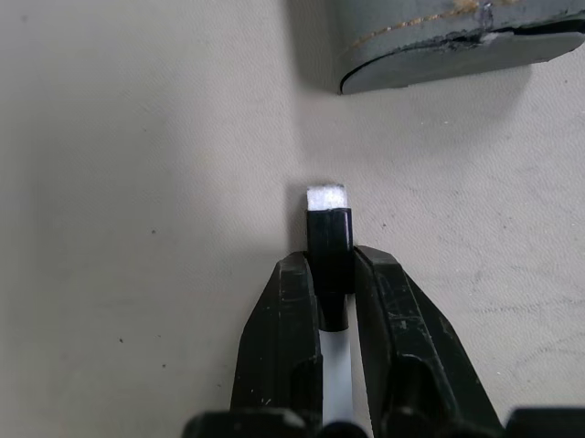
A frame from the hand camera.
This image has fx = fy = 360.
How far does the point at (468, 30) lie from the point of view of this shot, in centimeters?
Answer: Somewhere near 7.2 centimetres.
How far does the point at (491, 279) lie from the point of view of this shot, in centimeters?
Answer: Somewhere near 10.8 centimetres.
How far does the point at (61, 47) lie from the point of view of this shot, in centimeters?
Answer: Somewhere near 11.5 centimetres.
